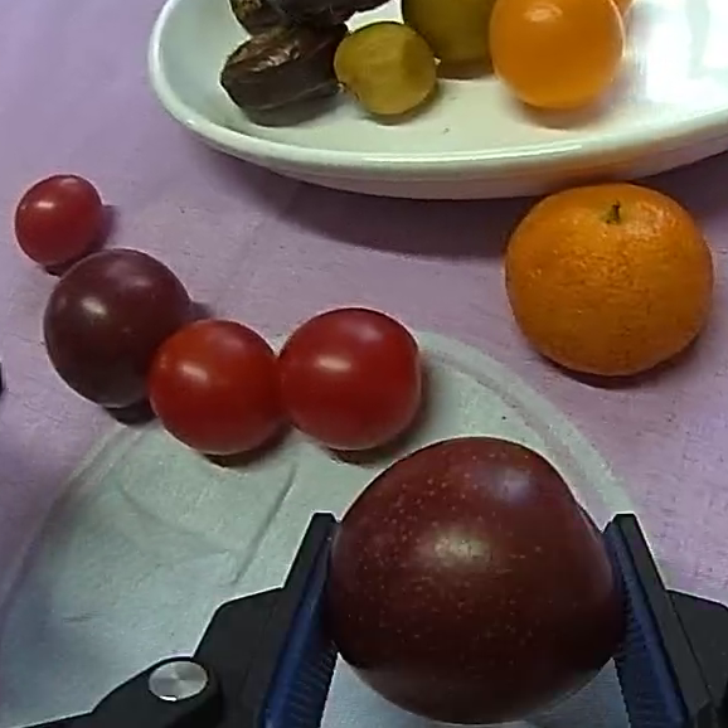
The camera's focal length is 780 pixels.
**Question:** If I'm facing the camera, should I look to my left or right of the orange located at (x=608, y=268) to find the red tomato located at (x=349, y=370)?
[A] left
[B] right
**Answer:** B

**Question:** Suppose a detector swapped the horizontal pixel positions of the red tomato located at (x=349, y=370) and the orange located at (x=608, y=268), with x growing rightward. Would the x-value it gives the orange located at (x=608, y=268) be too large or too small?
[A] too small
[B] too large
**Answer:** A

